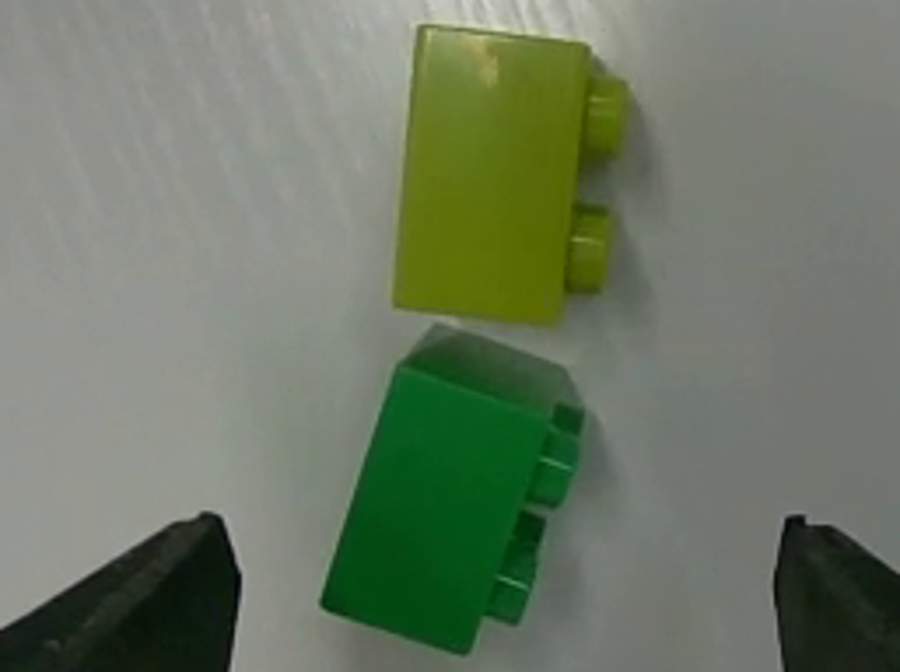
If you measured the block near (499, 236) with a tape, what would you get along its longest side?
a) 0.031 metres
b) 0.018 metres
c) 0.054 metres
a

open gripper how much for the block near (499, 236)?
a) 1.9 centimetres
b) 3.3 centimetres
a

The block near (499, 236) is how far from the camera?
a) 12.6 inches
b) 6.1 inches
b

